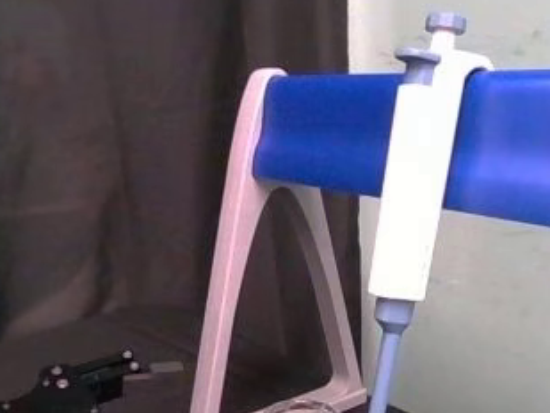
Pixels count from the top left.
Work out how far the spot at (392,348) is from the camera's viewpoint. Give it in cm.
35cm
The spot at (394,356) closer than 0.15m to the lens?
Nope
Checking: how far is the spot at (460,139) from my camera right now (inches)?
14in
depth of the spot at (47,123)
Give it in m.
0.75m
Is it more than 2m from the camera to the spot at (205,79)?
Nope
